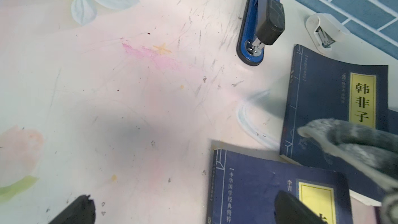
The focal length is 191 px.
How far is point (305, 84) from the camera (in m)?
0.28
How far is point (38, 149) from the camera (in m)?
0.17
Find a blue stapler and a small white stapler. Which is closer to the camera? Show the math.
Blue stapler: at (262, 21), depth: about 23.8 cm
Small white stapler: at (324, 30), depth: about 31.9 cm
Comparison: 23.8 < 31.9
Closer to the camera: blue stapler
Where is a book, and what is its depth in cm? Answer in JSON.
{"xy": [331, 101], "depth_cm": 26.8}
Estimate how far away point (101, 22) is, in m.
0.24
